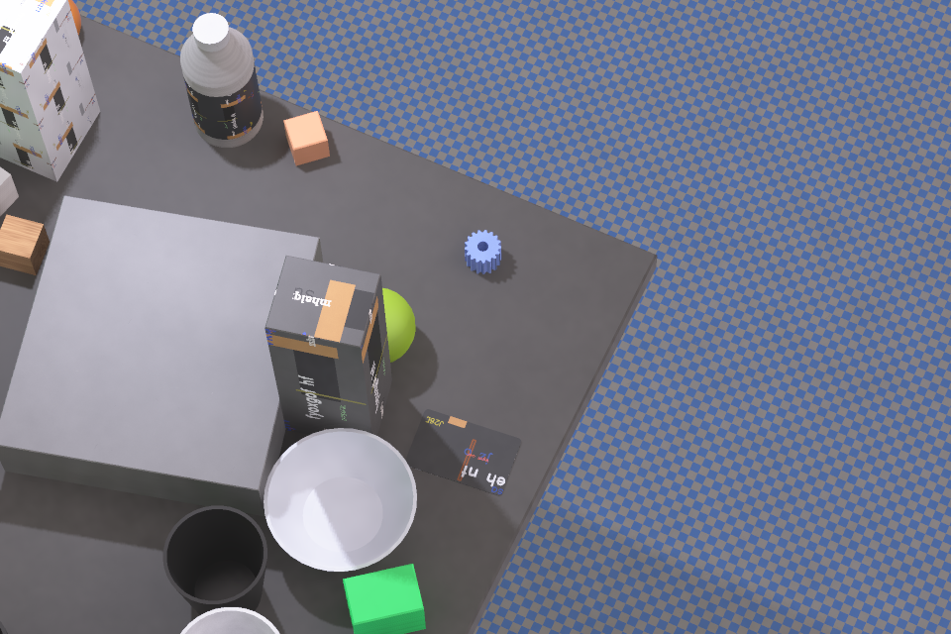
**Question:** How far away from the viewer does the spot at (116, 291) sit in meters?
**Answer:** The depth is 2.22 metres.

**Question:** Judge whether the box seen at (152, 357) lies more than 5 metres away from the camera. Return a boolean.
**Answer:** False

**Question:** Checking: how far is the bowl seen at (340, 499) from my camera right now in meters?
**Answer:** Estimated at 2.19 metres.

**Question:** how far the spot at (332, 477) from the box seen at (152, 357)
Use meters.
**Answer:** That's roughly 0.18 metres.

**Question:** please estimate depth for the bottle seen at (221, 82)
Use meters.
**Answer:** It's about 2.24 metres away.

